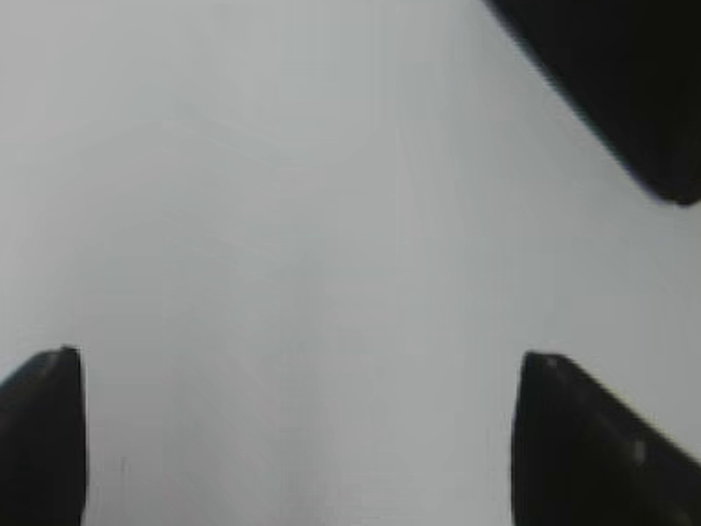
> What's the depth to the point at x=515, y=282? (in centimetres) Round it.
38
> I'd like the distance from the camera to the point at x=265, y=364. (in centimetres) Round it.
36
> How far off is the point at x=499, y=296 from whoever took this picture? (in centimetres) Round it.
38
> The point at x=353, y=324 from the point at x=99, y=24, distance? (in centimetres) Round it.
20
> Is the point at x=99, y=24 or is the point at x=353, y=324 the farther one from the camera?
point at x=99, y=24
